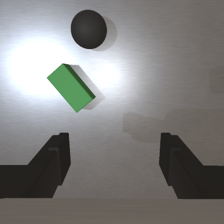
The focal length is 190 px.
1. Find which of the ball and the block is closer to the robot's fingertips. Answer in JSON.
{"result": "block"}
